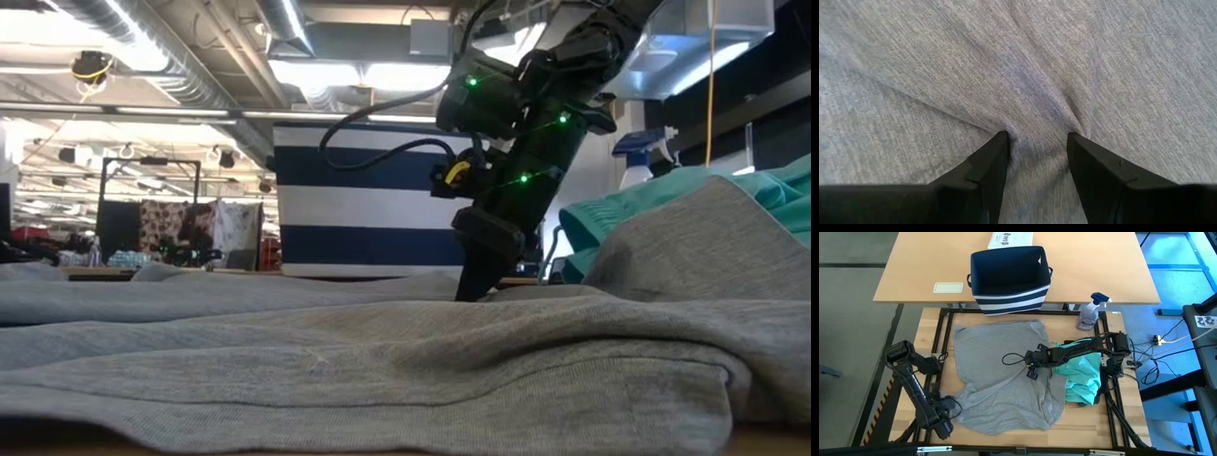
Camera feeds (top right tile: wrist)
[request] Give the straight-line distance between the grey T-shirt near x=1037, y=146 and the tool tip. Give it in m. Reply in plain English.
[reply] Distance from the claw tips to the grey T-shirt near x=1037, y=146 is estimated at 0.008m.
